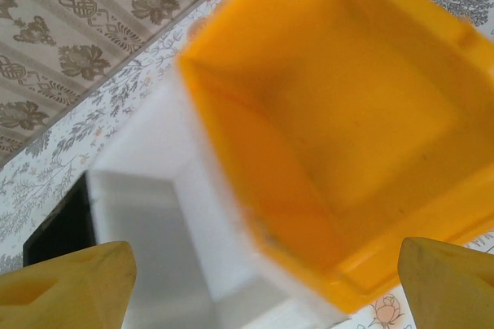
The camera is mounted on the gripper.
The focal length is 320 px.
the orange-yellow bin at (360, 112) left-right relation to gripper	right
